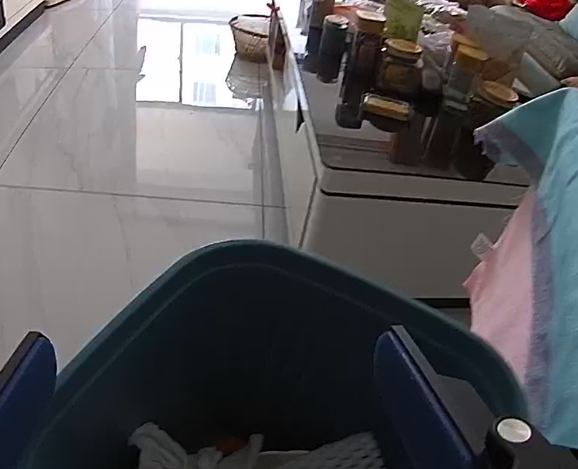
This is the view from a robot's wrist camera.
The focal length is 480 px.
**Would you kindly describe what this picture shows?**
A gripper is held over a dark bin with some crumpled white material inside, beside a dark-topped table crowded with jars, with a blue and pink cloth at the right and a shiny tiled floor behind.

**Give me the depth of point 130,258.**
111.6 centimeters

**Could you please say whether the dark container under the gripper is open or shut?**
Open

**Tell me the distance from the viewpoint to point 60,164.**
132.5 centimeters

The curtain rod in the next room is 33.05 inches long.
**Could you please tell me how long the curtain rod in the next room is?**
33.05 inches

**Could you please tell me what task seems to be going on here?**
Possibly putting rubbish in a bin

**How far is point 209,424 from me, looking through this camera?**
27.4 centimeters

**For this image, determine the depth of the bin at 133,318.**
20.7 centimeters

